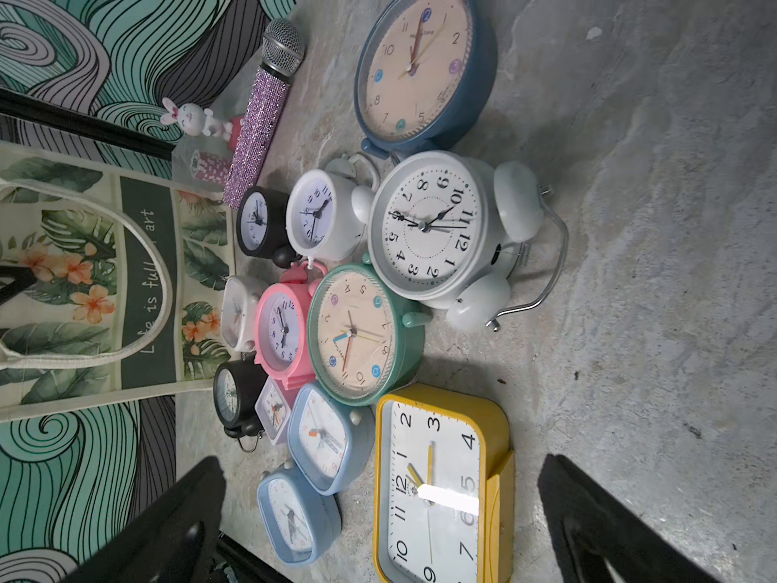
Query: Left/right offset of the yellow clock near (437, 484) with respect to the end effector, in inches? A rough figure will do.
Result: Right 2 inches
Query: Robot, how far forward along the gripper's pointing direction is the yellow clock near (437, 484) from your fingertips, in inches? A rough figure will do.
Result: 4 inches
